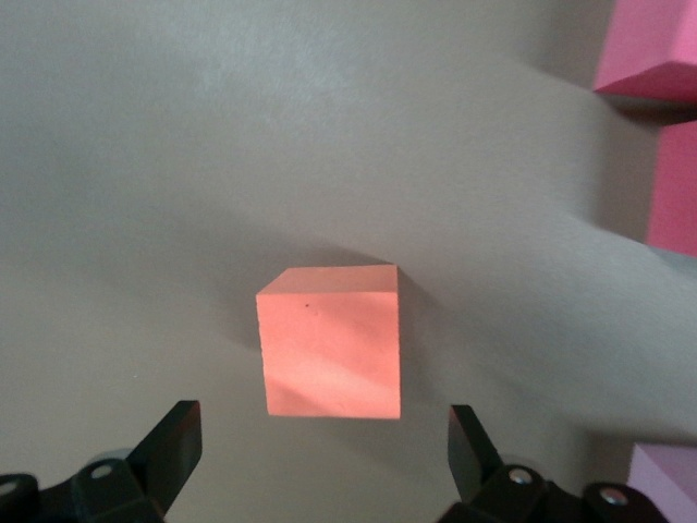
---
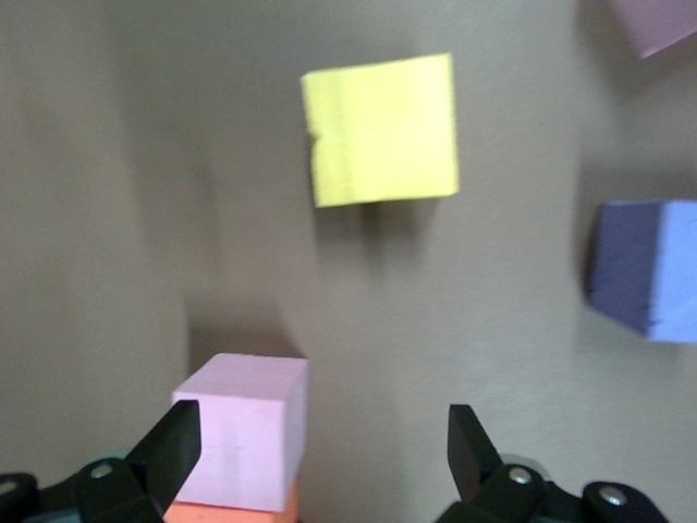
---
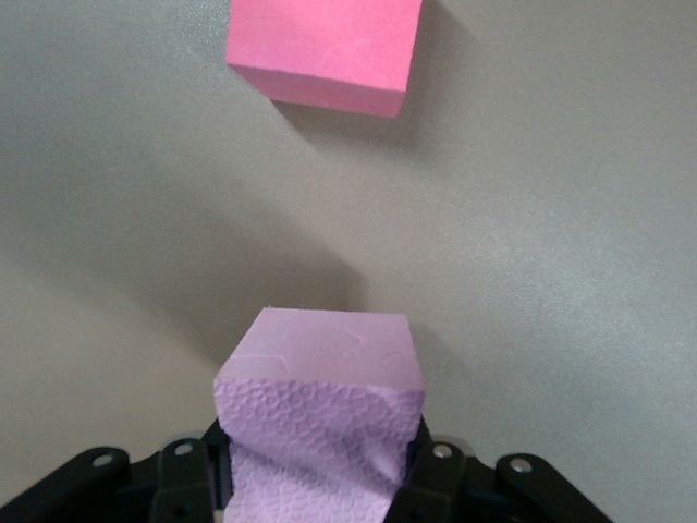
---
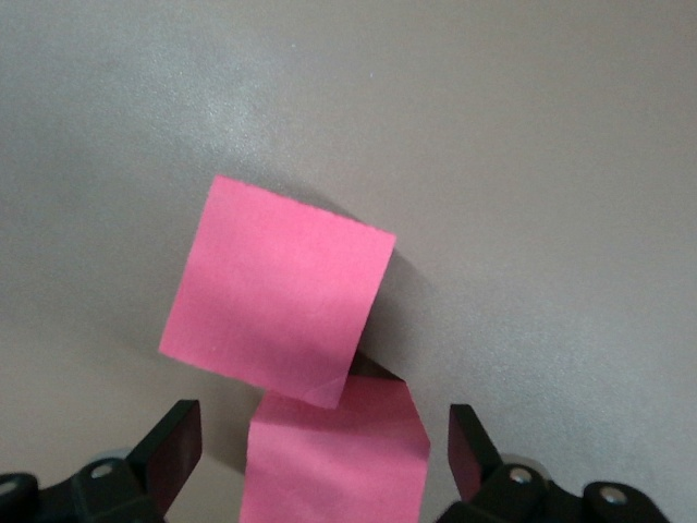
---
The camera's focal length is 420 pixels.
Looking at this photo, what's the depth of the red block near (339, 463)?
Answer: The red block near (339, 463) appears at a camera distance of 13 centimeters.
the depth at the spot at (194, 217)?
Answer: Relative to the camera, the spot at (194, 217) sits at a depth of 19 centimeters.
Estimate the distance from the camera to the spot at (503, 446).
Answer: In this image, the depth of the spot at (503, 446) is roughly 20 centimeters.
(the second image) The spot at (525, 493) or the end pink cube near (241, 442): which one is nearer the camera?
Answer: Looking at the spot at (525, 493) and the end pink cube near (241, 442), what sits nearer the lens is the spot at (525, 493).
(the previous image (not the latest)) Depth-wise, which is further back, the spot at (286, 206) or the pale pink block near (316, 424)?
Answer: Ranking the spot at (286, 206) and the pale pink block near (316, 424) by depth, the farther comes out as the spot at (286, 206).
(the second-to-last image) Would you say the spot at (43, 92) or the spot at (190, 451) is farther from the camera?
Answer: Between the spot at (43, 92) and the spot at (190, 451), the more distant from the lens is the spot at (43, 92).
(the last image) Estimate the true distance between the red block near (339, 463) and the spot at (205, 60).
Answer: The 3D distance between the red block near (339, 463) and the spot at (205, 60) comes to 17 centimeters.
